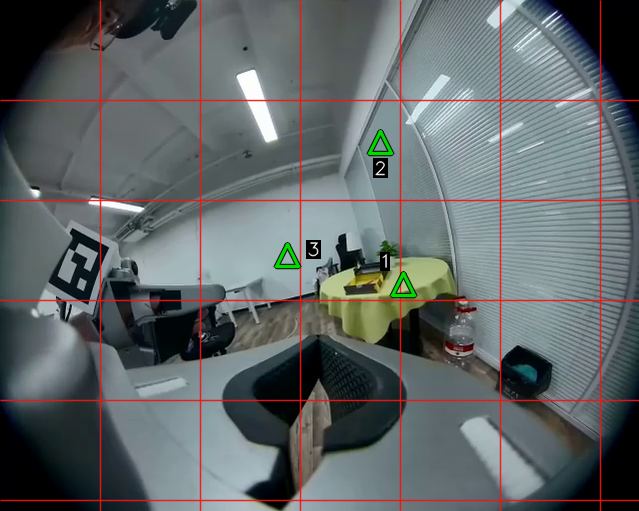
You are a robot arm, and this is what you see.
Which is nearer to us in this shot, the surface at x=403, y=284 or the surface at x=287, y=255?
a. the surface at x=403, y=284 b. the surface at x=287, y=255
a.
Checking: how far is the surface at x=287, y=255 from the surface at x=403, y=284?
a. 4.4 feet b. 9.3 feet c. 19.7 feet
b.
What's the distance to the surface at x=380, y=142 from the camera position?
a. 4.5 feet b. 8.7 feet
a.
